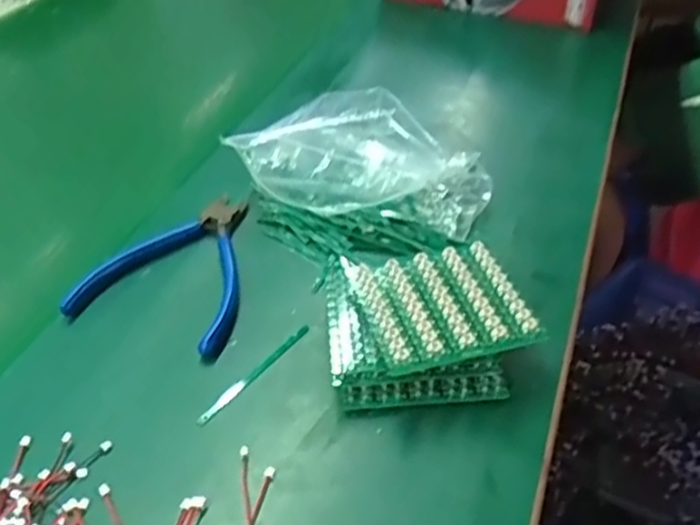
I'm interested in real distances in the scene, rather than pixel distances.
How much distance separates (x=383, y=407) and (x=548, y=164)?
291mm

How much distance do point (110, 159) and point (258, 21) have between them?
0.503 meters

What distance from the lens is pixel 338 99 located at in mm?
512

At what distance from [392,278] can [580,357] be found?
0.538 m

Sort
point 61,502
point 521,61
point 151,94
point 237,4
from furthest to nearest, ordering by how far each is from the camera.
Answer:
1. point 237,4
2. point 151,94
3. point 521,61
4. point 61,502

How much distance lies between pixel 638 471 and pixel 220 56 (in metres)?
1.183

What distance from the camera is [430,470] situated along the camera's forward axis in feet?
1.149

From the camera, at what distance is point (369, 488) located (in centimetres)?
34.3

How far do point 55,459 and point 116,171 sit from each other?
90.6 cm

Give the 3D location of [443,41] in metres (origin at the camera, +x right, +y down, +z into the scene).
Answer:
(0.106, -0.252, 0.810)

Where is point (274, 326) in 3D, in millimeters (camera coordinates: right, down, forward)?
(-46, 39, 435)

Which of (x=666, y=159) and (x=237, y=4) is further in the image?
(x=237, y=4)

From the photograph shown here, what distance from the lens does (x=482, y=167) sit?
513 mm

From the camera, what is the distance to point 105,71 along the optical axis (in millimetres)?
1108

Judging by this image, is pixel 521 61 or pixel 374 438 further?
pixel 521 61

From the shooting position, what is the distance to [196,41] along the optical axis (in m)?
1.517

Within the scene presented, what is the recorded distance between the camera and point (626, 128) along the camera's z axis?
0.959m

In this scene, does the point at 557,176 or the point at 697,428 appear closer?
the point at 557,176

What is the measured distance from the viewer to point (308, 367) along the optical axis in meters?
0.401

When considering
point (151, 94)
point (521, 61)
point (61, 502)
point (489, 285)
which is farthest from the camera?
point (151, 94)

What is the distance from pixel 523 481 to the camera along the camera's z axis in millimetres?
346

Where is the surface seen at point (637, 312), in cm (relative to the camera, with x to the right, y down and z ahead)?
(39.6, 6.9, 98.3)

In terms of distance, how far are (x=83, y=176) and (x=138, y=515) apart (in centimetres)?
86.5
